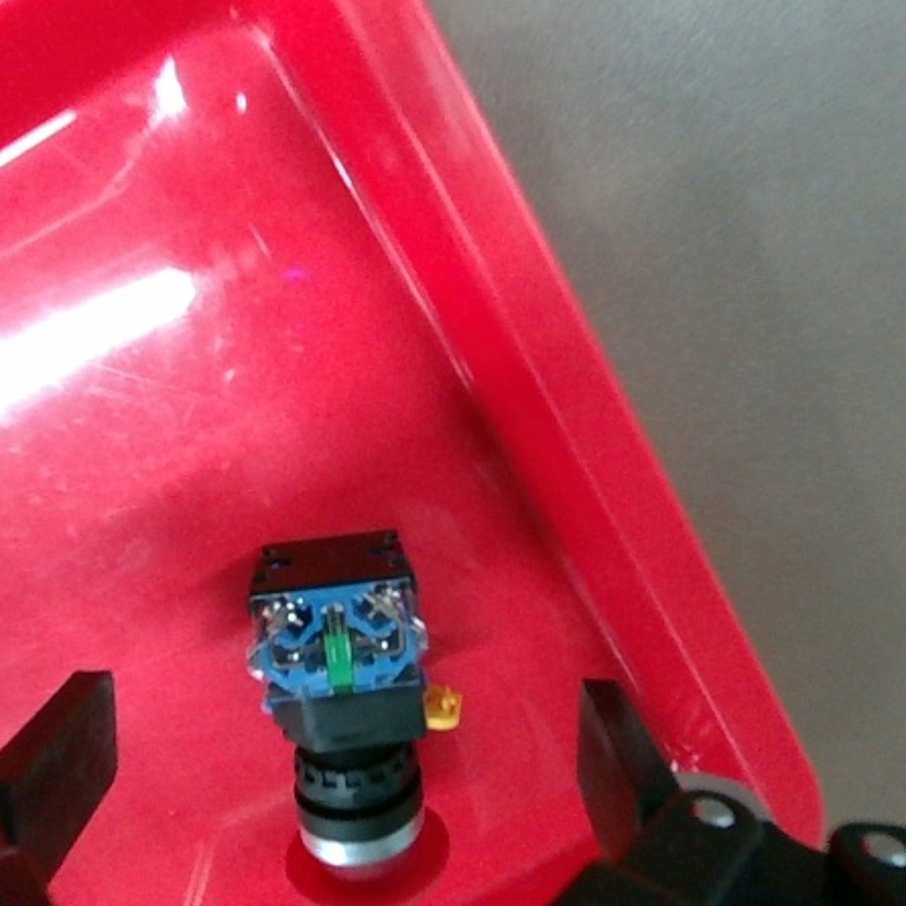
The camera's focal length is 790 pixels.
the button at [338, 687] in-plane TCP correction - Left 0 cm, up 1 cm
